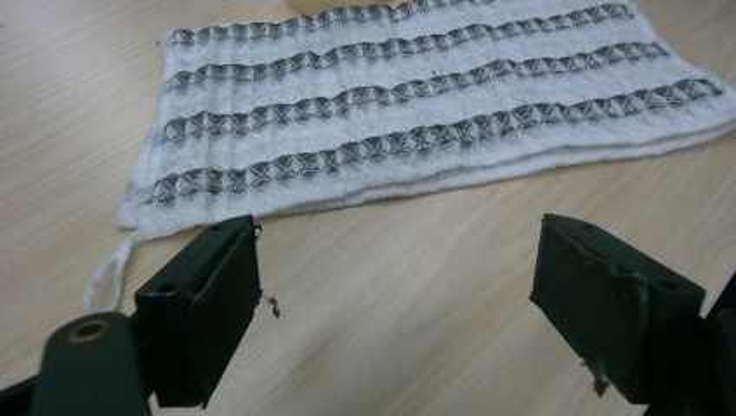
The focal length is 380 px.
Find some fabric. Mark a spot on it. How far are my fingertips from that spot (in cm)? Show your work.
Where the fingertips would meet: pixel (400, 233), depth ≈ 11.4 cm
Fabric: pixel (351, 106), depth ≈ 18.6 cm
Ahead = object depth − fingertip depth = 18.6 − 11.4 = 7.2 cm
Right of the fingertips ≈ -1.8 cm
Down from the fingertips ≈ -5.8 cm
Distance = √(ahead² + right² + down²) = √(7.2² + (-1.8)² + (-5.8)²) = 9.4 cm
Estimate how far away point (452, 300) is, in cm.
13.2
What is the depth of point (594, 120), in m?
0.170
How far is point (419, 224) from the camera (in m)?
0.151
